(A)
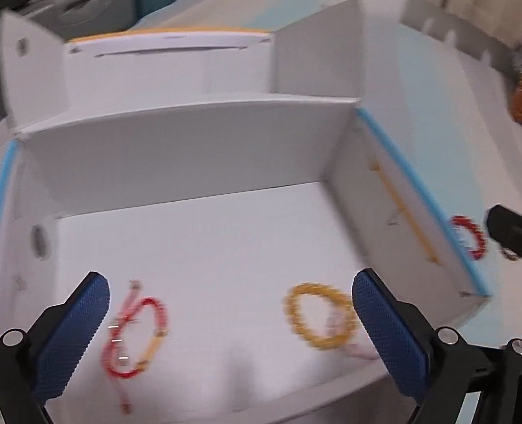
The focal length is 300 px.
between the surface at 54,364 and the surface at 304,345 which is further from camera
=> The surface at 304,345.
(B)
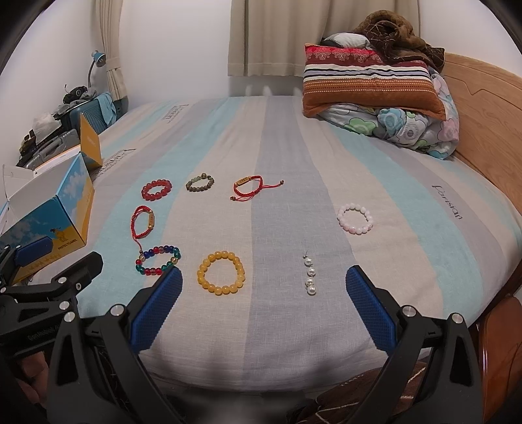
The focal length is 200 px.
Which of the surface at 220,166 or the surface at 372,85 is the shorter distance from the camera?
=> The surface at 220,166.
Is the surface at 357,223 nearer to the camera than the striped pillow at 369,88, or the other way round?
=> The surface at 357,223.
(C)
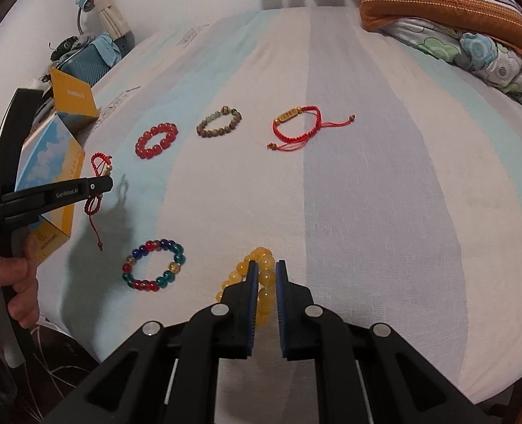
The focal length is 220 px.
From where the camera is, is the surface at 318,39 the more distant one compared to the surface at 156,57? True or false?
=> False.
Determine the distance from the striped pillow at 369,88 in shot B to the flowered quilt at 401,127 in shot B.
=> 20.8 cm.
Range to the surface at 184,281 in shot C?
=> 17.6 cm.
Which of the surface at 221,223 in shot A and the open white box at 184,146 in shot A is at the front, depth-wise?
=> The open white box at 184,146 in shot A.
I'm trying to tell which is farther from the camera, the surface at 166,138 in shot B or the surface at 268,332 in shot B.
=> The surface at 166,138 in shot B.
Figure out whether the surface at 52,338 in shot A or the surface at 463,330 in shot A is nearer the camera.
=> The surface at 52,338 in shot A.
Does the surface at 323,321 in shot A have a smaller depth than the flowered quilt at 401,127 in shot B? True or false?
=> True.
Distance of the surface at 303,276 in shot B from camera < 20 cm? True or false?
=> False.
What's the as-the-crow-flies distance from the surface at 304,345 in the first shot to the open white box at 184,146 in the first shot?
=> 21.3 cm.
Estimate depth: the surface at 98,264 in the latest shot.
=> 20.1 cm.
